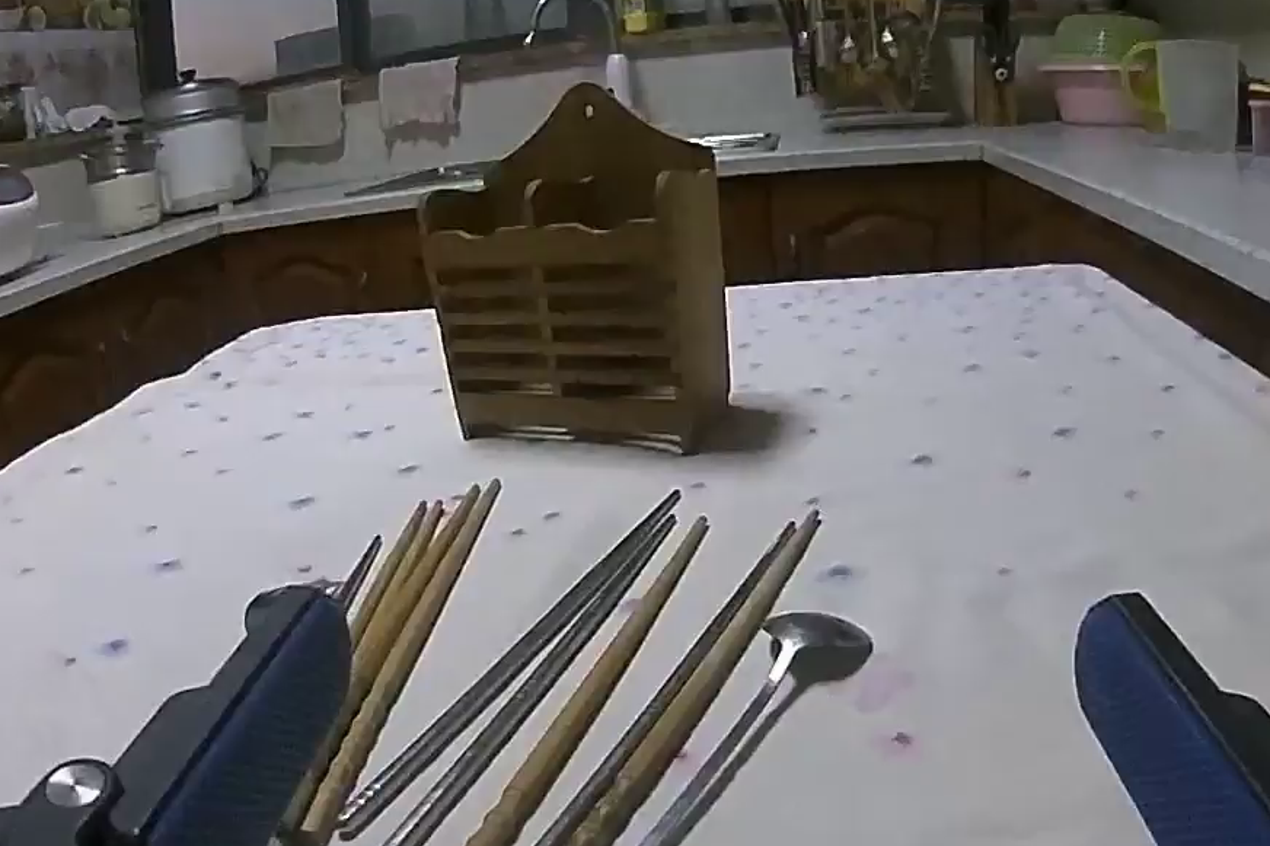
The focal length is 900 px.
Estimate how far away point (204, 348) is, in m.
1.51
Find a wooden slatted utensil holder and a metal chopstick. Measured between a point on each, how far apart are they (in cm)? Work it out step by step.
Wooden slatted utensil holder: at (578, 296), depth: about 43.9 cm
Metal chopstick: at (367, 803), depth: about 21.4 cm
Gap in the image plane: about 15.4 cm
Depth gap = 43.9 - 21.4 = 22.5 cm
Distance = sqrt(gap in the image plane^2 + depth gap^2) = sqrt(15.4^2 + 22.5^2) = 27.3 cm
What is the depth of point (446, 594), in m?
0.32
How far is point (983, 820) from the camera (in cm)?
19.2
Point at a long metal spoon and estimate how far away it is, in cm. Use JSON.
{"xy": [813, 645], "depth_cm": 27.6}
